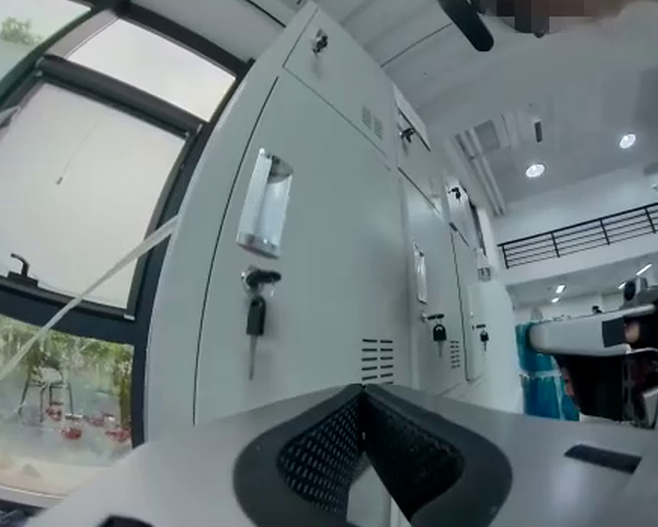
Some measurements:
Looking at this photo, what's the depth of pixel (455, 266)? 55.3 cm
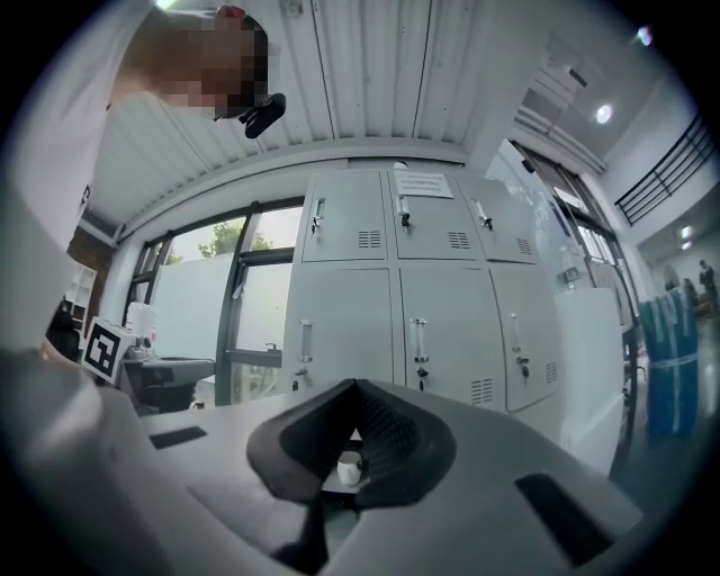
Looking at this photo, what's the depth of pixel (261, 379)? 106.8 cm
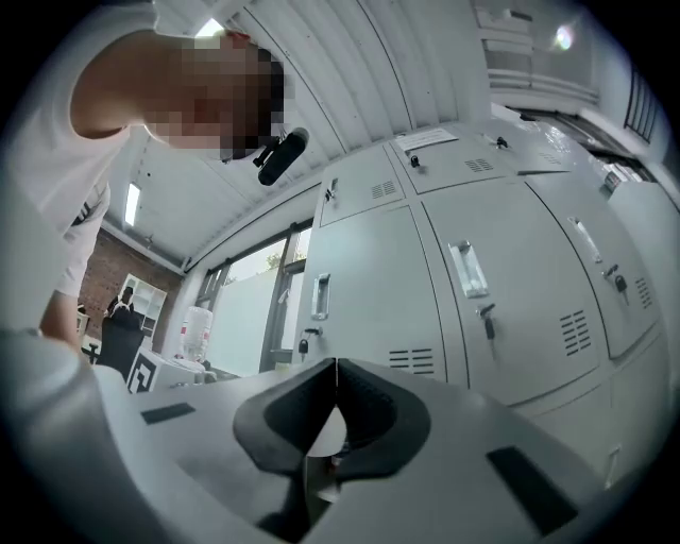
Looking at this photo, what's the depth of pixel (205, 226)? 225.6 cm
